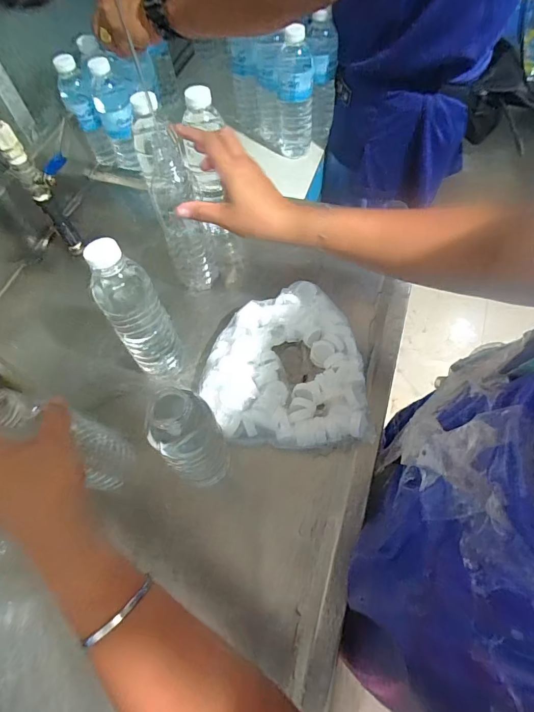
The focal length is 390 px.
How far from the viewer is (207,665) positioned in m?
0.247

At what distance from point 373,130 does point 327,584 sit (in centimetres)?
68.7

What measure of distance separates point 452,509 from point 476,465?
32 millimetres

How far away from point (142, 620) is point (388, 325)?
1.450ft

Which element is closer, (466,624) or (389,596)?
(466,624)

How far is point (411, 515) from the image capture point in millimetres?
259

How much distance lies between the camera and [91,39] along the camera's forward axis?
2.145 ft

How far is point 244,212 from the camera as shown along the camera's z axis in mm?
403

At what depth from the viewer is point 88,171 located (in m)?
0.724

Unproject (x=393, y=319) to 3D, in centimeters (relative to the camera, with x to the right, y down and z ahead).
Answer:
(17.6, -5.1, 54.8)

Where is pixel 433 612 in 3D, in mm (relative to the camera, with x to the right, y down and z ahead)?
(90, 139, 214)

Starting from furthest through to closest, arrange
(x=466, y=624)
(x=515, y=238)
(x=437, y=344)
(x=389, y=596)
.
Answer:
(x=437, y=344) → (x=515, y=238) → (x=389, y=596) → (x=466, y=624)

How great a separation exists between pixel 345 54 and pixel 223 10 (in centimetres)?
27.2

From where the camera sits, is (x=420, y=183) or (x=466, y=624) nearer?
(x=466, y=624)

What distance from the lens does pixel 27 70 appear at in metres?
0.626

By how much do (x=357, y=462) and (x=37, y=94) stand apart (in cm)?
75.9

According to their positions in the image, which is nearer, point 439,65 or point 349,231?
point 349,231

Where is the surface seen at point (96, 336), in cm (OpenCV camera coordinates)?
(-24.4, -2.8, 56.5)

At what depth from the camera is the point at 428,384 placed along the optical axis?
1.452m

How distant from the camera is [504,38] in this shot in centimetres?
61.0

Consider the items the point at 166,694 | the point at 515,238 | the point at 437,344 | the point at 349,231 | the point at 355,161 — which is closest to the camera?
the point at 166,694

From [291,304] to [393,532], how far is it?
32.2 centimetres

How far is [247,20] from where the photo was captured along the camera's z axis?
466 millimetres
